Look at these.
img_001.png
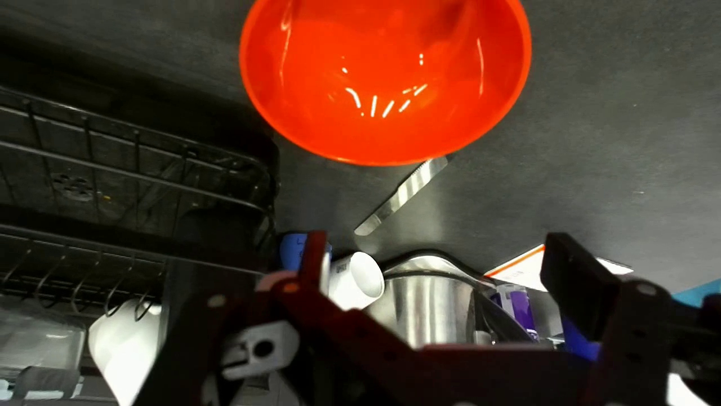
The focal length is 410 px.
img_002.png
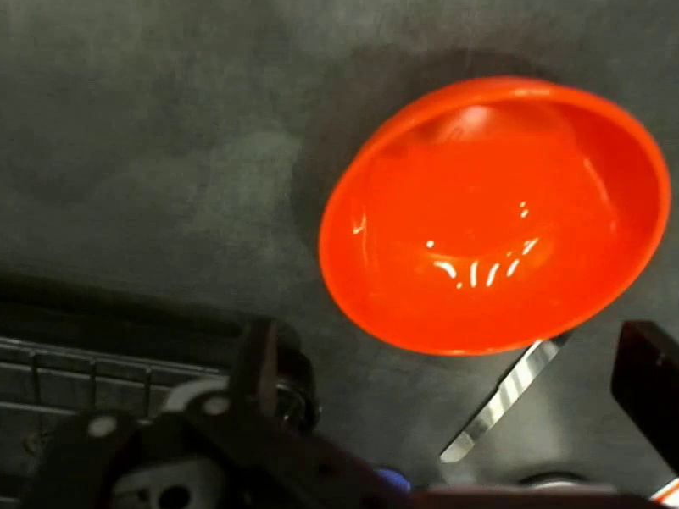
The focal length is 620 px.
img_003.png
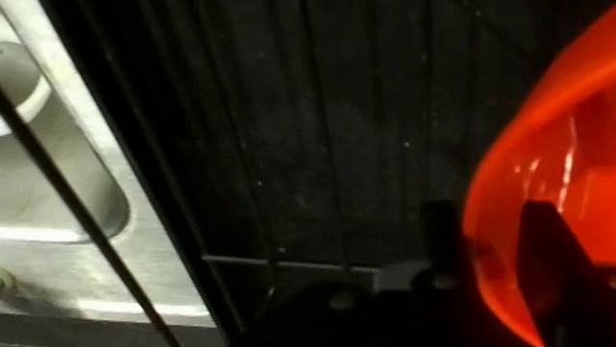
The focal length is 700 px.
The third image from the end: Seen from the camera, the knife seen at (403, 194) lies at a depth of 14.1 inches.
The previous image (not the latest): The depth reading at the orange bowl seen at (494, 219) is 11.5 inches.
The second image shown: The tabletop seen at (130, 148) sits 10.7 inches from the camera.
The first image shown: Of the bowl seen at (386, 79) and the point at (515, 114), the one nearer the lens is the bowl seen at (386, 79).
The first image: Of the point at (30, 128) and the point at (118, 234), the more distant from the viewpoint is the point at (30, 128).
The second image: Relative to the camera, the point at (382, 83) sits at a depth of 10.2 inches.
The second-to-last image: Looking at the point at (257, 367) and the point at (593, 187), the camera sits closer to the point at (257, 367).
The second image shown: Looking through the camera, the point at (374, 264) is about 11.4 inches away.
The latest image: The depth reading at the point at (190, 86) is 8.4 inches.
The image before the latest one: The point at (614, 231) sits 11.3 inches from the camera.
